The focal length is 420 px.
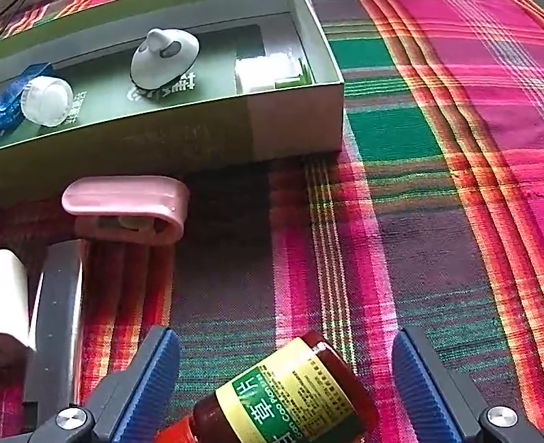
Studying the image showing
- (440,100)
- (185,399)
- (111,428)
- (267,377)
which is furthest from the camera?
(440,100)

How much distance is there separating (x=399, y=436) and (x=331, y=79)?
0.441 ft

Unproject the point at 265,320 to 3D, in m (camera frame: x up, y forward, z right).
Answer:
(-0.032, 0.133, -0.002)

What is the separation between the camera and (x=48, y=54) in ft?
0.839

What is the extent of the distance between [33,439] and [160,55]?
0.196 meters

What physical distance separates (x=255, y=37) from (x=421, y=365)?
21.8cm

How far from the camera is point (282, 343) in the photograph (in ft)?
0.419

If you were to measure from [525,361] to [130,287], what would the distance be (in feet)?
0.456

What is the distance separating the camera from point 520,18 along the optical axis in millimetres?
259

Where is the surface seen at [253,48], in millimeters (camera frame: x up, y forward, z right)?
(104, 237, -11)

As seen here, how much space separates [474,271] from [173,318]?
0.106m

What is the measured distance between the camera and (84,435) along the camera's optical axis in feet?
0.227

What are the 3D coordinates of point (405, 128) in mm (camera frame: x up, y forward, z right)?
(43, 183, 61)

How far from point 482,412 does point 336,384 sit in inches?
1.37

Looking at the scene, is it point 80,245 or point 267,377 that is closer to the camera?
point 267,377

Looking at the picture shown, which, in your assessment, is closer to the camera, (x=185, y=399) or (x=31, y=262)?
(x=185, y=399)

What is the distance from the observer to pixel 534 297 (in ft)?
0.412

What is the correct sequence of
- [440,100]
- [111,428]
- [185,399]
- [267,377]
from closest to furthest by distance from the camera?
[111,428]
[267,377]
[185,399]
[440,100]

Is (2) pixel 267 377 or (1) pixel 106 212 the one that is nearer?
(2) pixel 267 377

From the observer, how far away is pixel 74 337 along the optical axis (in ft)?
0.411

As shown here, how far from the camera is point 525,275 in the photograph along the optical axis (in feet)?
0.430

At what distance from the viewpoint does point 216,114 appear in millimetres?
154

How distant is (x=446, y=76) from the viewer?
20.8 cm
